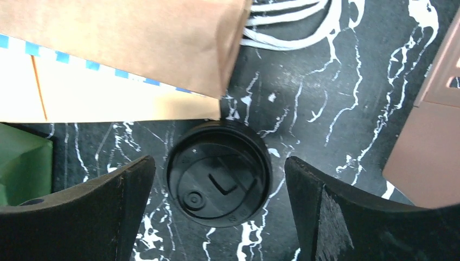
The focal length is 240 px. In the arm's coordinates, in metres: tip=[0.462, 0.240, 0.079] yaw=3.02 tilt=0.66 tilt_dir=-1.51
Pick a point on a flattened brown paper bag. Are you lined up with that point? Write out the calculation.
Flattened brown paper bag: pixel (125, 38)
Spot straight below the gripper: (223, 151)
Offset right in the image ~ -0.057 m
Offset up in the image ~ 0.075 m
Image right, in the arm's axes = (cos(yaw), sin(yaw)) = (cos(3.02), sin(3.02)) = (-0.993, 0.121)
Image up, in the arm's axes = (-sin(yaw), cos(yaw)) = (-0.121, -0.993)
Move = offset right * image right + offset up * image up = -0.057 * (-0.993, 0.121) + 0.075 * (-0.121, -0.993) = (0.048, -0.081) m
New position = tip + move = (0.462, 0.240) + (0.048, -0.081) = (0.510, 0.159) m
Distance to move = sqrt(0.048**2 + (-0.081)**2) = 0.094 m
Lined up (within 0.02 m)? 0.094 >= 0.02, so no
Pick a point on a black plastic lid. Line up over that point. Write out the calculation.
Black plastic lid: pixel (218, 181)
Spot straight below the gripper: (223, 151)
Offset right in the image ~ -0.004 m
Offset up in the image ~ -0.025 m
Image right, in the arm's axes = (cos(yaw), sin(yaw)) = (cos(3.02), sin(3.02)) = (-0.993, 0.121)
Image up, in the arm's axes = (-sin(yaw), cos(yaw)) = (-0.121, -0.993)
Move = offset right * image right + offset up * image up = -0.004 * (-0.993, 0.121) + (-0.025) * (-0.121, -0.993) = (0.007, 0.024) m
New position = tip + move = (0.462, 0.240) + (0.007, 0.024) = (0.469, 0.264) m
Distance to move = sqrt(0.007**2 + 0.024**2) = 0.025 m
Lined up to begin with (within 0.02 m)? 0.025 >= 0.02, so no
